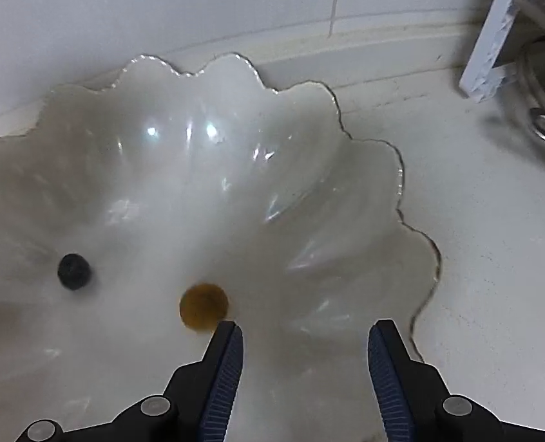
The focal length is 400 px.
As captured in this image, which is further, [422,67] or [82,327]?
[422,67]

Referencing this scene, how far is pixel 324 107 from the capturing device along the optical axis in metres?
0.227

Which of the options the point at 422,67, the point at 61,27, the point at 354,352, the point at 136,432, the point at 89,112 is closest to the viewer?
the point at 136,432

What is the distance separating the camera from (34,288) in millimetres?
224

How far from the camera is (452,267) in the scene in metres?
0.244

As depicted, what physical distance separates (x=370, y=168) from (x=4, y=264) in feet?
0.776

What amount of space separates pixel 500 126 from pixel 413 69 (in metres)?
0.098

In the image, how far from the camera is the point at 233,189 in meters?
0.260

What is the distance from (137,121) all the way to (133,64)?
0.040 metres

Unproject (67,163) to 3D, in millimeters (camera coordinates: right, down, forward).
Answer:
(-141, -39, 245)

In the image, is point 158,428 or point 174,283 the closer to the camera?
point 158,428

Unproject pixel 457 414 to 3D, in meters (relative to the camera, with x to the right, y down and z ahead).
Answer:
(0.037, 0.040, 0.068)

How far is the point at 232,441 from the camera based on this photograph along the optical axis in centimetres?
18.3

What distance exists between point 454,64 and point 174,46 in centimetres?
26.8

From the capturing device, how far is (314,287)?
221mm

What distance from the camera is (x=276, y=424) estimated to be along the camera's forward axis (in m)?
0.182

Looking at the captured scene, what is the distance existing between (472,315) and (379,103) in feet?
0.629

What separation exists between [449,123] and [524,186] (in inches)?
3.30

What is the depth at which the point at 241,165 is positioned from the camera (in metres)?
0.258

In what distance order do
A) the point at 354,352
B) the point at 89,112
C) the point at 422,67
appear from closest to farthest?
the point at 354,352 < the point at 89,112 < the point at 422,67

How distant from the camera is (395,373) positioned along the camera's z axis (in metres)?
0.086

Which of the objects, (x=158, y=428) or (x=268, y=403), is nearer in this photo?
(x=158, y=428)

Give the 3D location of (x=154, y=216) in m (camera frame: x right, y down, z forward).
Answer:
(-0.078, -0.003, 0.257)
